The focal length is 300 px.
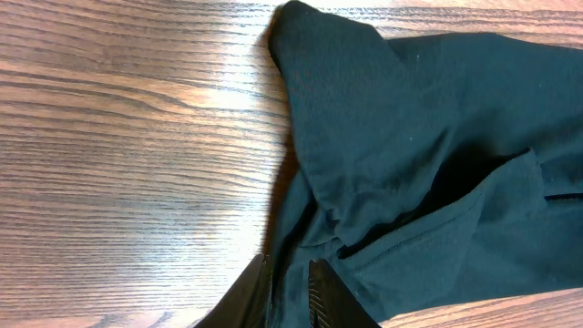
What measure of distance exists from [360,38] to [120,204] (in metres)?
0.172

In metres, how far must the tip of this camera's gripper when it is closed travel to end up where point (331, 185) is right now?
0.106

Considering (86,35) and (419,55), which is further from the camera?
(419,55)

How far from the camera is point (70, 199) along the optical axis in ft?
0.563

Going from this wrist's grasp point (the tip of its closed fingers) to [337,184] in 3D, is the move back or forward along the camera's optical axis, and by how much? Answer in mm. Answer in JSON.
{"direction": "forward", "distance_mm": 101}

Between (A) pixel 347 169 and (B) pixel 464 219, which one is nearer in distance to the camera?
(A) pixel 347 169

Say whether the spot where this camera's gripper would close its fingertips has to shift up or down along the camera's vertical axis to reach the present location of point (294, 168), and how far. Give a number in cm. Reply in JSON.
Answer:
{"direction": "up", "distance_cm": 3.2}

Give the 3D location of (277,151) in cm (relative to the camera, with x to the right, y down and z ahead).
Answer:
(-1.0, -0.9, 19.2)

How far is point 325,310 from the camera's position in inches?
2.44

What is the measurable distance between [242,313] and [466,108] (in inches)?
8.05

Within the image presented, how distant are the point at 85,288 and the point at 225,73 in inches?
6.57

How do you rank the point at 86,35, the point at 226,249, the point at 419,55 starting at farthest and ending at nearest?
the point at 226,249 → the point at 419,55 → the point at 86,35

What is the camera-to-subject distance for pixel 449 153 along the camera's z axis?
0.213m

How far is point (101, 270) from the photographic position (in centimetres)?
19.0

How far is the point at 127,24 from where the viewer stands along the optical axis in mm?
150

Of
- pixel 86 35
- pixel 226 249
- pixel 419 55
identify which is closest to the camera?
pixel 86 35

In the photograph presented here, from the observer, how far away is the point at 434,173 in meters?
0.211

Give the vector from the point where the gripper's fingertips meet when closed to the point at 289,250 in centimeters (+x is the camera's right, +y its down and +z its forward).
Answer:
(-0.1, 2.6, 11.2)

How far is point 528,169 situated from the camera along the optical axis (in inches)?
8.82

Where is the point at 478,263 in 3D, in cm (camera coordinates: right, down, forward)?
(15.9, 8.5, 25.1)

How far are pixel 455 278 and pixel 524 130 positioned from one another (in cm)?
12.9

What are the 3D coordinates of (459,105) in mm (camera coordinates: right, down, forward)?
(113, -40, 199)

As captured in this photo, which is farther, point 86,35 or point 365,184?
point 365,184

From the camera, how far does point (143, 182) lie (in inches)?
7.03

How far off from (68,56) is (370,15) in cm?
16.7

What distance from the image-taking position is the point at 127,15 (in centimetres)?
14.9

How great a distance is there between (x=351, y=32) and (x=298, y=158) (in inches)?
3.14
